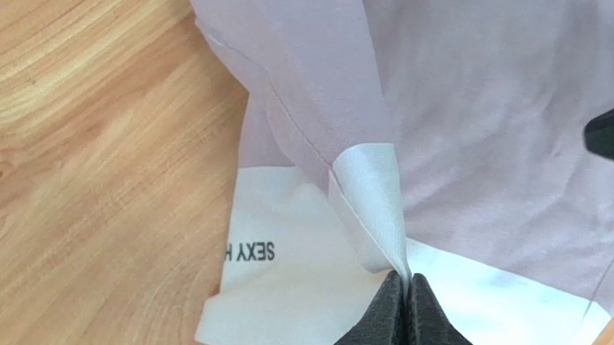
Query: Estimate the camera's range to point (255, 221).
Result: 24.8 cm
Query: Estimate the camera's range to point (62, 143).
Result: 25.6 cm
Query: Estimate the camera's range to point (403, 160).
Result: 26.0 cm
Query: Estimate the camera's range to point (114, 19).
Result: 25.7 cm
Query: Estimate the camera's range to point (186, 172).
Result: 25.8 cm
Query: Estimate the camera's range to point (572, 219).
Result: 26.1 cm
